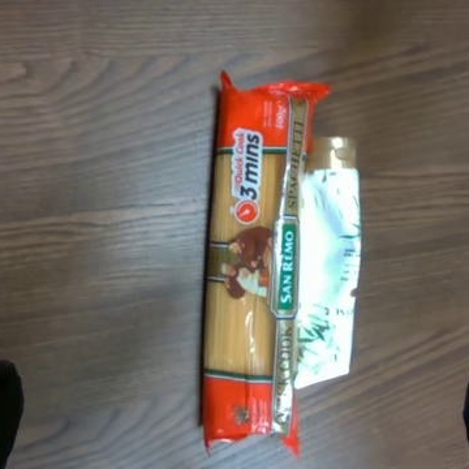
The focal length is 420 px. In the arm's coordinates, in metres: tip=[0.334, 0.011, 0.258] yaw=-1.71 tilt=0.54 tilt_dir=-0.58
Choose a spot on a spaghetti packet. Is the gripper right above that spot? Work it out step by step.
Spaghetti packet: pixel (250, 353)
Spot straight below the gripper: (156, 282)
Error right in the image ≈ 0.072 m
Error up in the image ≈ -0.055 m
Image right, in the arm's axes = (cos(yaw), sin(yaw)) = (cos(-1.71), sin(-1.71)) = (-0.139, -0.990)
Image up, in the arm's axes = (-sin(yaw), cos(yaw)) = (0.990, -0.139)
Move = error right · image right + error up · image up = 0.072 · (-0.139, -0.990) + (-0.055) · (0.990, -0.139) = (-0.064, -0.064) m
Goal = tip + move = (0.334, 0.011) + (-0.064, -0.064) = (0.270, -0.053) m
Distance to move = √((-0.064)² + (-0.064)²) = 0.091 m
Lined up (within 0.02 m)? 0.091 ≥ 0.02, so no
